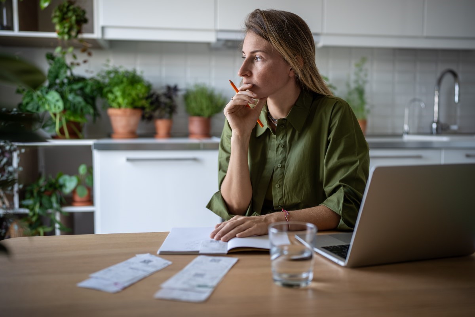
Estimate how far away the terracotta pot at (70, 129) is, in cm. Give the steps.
Endpoints: (52, 135), (81, 135)
Real size ≈ 17.9 cm
Apparent size = 81 − 52 = 29 px
Focal length ≈ 430 px
Distance = focal length × real size ÷ apparent size = 430 × 17.9 ÷ 29 = 265.4 cm
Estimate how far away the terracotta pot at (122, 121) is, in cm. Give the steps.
Endpoints: (107, 112), (142, 112)
Real size ≈ 22.0 cm
Apparent size = 142 − 107 = 35 px
Distance = focal length × real size ÷ apparent size = 430 × 22.0 ÷ 35 = 270.3 cm
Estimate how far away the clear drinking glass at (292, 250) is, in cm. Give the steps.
Endpoints: (292, 221), (292, 286)
Real size ≈ 11.4 cm
Apparent size = 286 − 221 = 65 px
Distance = focal length × real size ÷ apparent size = 430 × 11.4 ÷ 65 = 75.4 cm
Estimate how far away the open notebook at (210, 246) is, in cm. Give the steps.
Endpoints: (163, 241), (268, 241)
Real size ≈ 24.3 cm
Apparent size = 268 − 163 = 105 px
Distance = focal length × real size ÷ apparent size = 430 × 24.3 ÷ 105 = 99.5 cm
